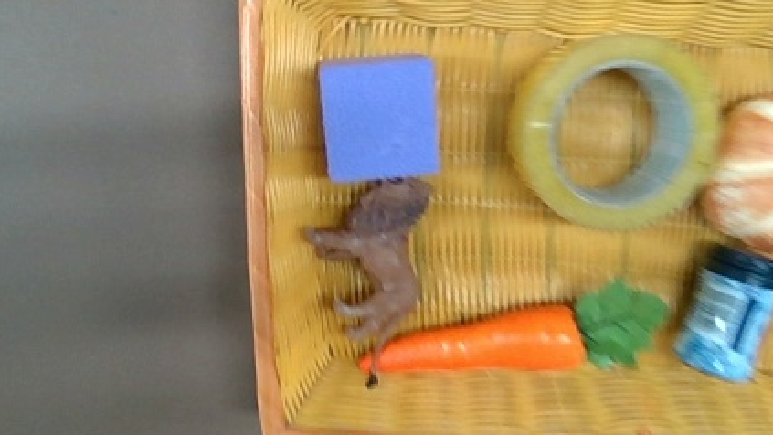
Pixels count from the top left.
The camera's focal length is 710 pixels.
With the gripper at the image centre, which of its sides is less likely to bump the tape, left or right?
left
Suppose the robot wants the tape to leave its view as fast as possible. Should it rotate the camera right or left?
left
